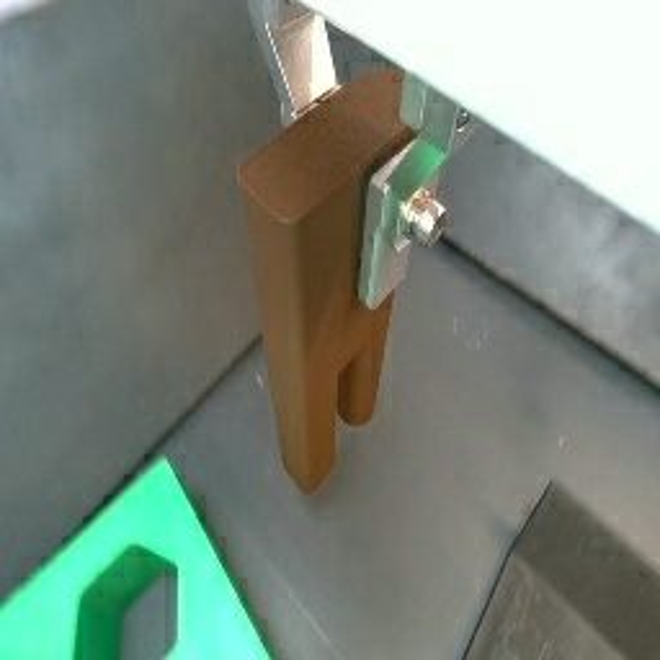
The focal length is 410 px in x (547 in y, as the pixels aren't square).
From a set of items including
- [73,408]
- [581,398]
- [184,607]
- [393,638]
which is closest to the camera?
[184,607]

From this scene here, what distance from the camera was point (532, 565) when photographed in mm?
237

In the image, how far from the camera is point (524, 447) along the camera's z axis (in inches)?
11.01

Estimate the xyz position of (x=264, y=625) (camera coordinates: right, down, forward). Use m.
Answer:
(-0.034, 0.128, 0.233)

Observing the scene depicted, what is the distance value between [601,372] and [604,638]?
5.75 inches

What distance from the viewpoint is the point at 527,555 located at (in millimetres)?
238

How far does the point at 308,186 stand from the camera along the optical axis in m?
0.124

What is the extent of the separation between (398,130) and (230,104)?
0.692ft

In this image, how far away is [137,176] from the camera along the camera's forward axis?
0.880 feet

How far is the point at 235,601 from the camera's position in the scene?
194mm

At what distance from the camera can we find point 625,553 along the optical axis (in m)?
0.214

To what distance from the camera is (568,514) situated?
0.226 m

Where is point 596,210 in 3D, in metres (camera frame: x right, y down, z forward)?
(0.210, -0.071, 0.306)

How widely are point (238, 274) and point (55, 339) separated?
0.404 ft

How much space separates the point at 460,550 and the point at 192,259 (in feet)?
0.759

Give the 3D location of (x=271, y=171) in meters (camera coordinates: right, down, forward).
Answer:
(-0.016, -0.038, 0.125)

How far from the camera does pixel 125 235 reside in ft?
0.868

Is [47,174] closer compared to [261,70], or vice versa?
[47,174]

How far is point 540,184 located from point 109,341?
1.099 feet

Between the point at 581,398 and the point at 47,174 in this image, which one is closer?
the point at 47,174

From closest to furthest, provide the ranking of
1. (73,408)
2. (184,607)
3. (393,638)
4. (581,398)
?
(184,607), (393,638), (73,408), (581,398)

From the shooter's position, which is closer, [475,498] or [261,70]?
[475,498]

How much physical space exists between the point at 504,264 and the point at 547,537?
0.171 m
